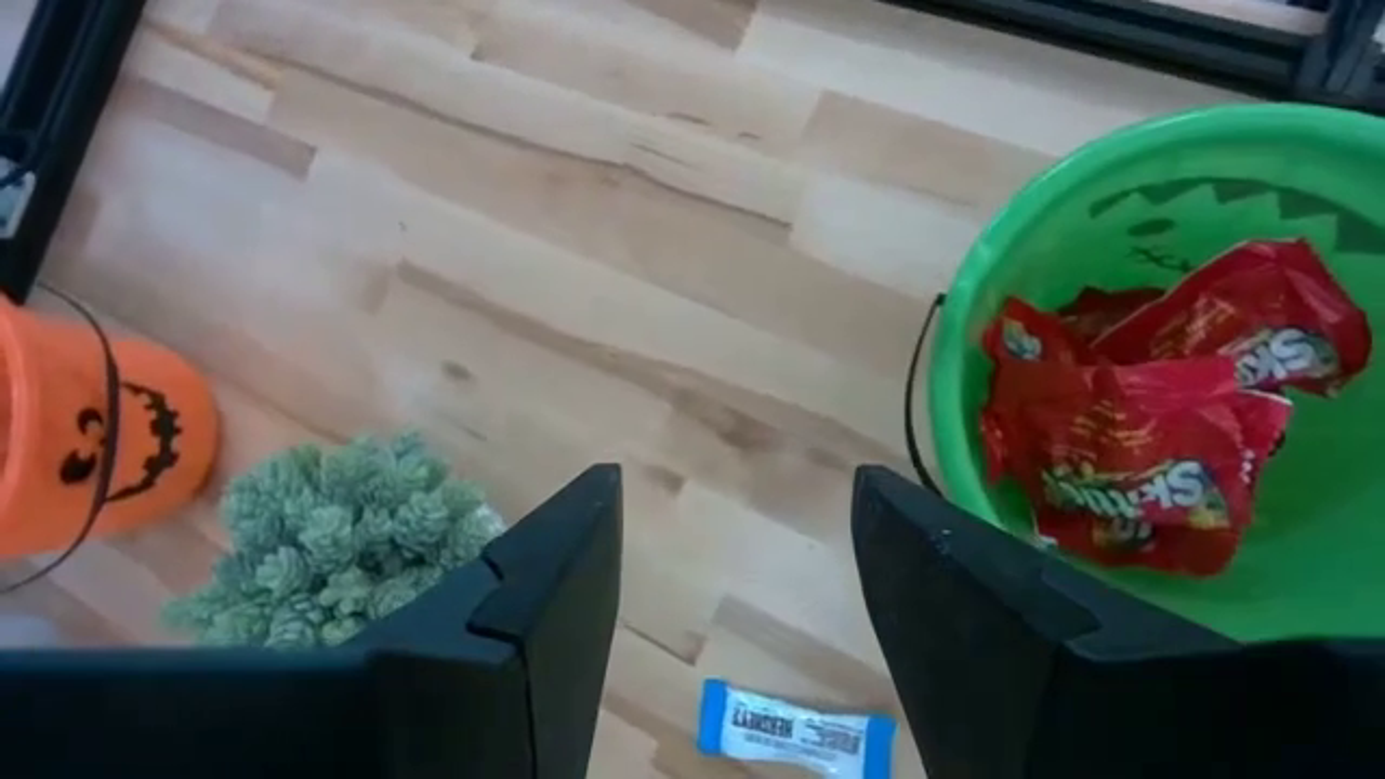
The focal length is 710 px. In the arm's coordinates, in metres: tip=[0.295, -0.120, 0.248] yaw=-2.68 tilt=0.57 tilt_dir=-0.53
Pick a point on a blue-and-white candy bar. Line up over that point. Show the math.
Blue-and-white candy bar: pixel (795, 732)
Where the gripper would land: (876, 478)
Offset right in the image: about -0.039 m
Offset up in the image: about -0.120 m
Image right, in the arm's axes = (cos(yaw), sin(yaw)) = (cos(-2.68), sin(-2.68)) = (-0.895, -0.445)
Image up, in the arm's axes = (-sin(yaw), cos(yaw)) = (0.445, -0.895)
Move = offset right * image right + offset up * image up = -0.039 * (-0.895, -0.445) + (-0.120) * (0.445, -0.895) = (-0.018, 0.125) m
Goal = tip + move = (0.295, -0.120) + (-0.018, 0.125) = (0.277, 0.005) m
Distance to move = sqrt((-0.018)^2 + 0.125^2) = 0.126 m
Already lined up (within 0.02 m)? 0.126 >= 0.02, so no
